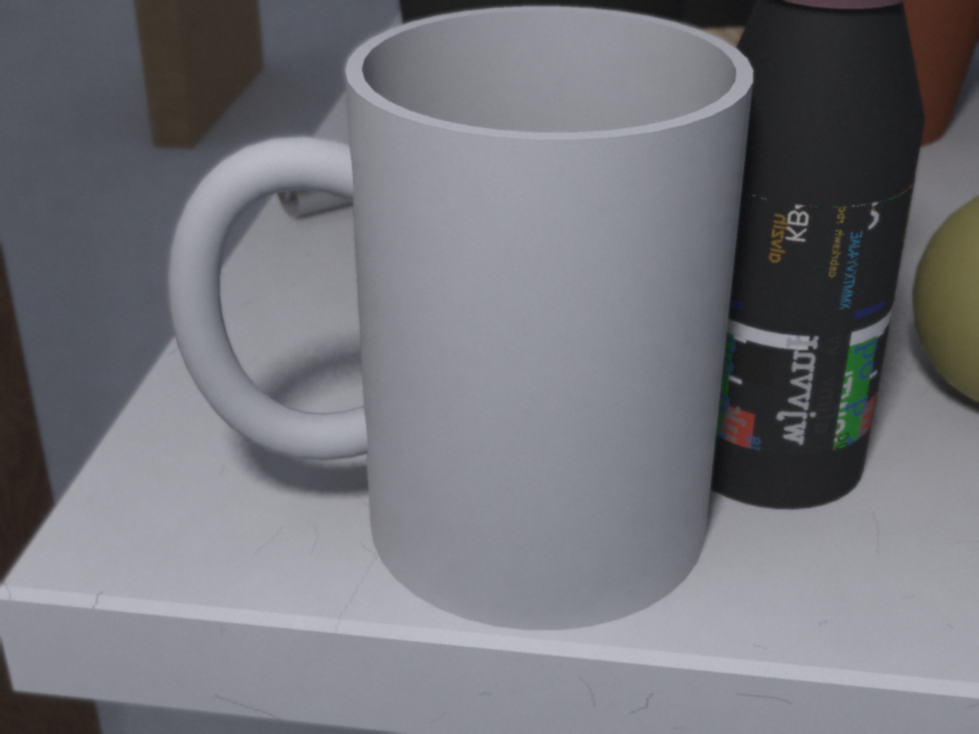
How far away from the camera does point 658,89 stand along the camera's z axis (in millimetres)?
274

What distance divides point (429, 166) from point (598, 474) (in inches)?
2.60

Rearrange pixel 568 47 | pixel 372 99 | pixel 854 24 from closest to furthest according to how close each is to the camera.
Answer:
pixel 372 99 → pixel 854 24 → pixel 568 47

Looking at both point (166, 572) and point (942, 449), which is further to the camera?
point (942, 449)

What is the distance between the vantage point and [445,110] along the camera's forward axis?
0.279 metres

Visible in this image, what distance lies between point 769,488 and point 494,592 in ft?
0.237

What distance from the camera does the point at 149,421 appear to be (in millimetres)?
332

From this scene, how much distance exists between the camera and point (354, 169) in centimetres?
24.5

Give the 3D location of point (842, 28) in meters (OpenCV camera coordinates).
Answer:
(0.066, -0.063, 0.253)

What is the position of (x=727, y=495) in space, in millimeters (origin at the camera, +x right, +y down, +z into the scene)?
(54, 29, 305)

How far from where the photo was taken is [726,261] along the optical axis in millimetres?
248

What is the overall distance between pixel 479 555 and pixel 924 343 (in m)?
0.135

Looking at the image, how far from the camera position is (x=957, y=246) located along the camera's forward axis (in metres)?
0.315

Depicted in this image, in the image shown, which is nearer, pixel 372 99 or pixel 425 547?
pixel 372 99

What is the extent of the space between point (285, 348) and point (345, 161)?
122 millimetres

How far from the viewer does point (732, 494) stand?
11.97 inches

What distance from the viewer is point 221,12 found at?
2774 millimetres
